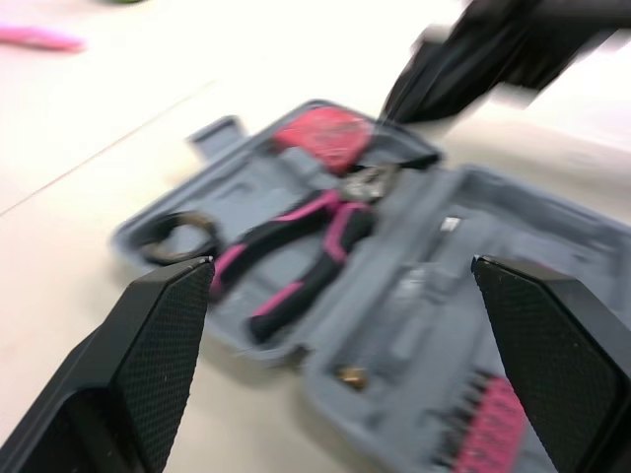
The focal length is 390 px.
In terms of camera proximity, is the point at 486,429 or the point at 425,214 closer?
the point at 486,429

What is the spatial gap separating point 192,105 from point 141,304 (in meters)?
0.33

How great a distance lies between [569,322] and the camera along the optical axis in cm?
6.5

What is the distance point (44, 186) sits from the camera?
284 mm

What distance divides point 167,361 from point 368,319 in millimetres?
130

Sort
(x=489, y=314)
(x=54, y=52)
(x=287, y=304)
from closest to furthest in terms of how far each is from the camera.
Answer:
(x=489, y=314) → (x=287, y=304) → (x=54, y=52)

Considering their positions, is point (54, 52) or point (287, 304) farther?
point (54, 52)

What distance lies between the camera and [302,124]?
296mm

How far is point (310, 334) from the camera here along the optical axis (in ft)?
0.59

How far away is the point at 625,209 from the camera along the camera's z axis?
0.868 ft

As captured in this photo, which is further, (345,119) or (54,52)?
(54,52)

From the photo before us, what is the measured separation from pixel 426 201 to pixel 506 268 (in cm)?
16.5

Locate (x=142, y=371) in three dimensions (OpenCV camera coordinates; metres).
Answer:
(-0.028, 0.022, 0.063)

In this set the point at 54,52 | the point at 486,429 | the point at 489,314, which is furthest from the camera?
the point at 54,52

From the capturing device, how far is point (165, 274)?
0.08 m

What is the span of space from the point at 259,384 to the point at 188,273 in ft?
0.38

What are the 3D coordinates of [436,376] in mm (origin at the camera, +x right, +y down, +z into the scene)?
(57, 64, 177)

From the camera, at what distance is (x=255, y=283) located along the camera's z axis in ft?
0.68

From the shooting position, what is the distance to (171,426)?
0.237ft

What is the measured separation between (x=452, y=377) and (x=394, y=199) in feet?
0.38

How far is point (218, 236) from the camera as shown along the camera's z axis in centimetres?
22.8

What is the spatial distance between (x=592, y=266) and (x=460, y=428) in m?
0.13

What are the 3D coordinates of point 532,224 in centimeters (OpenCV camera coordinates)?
(13.8, -0.9, 24.1)
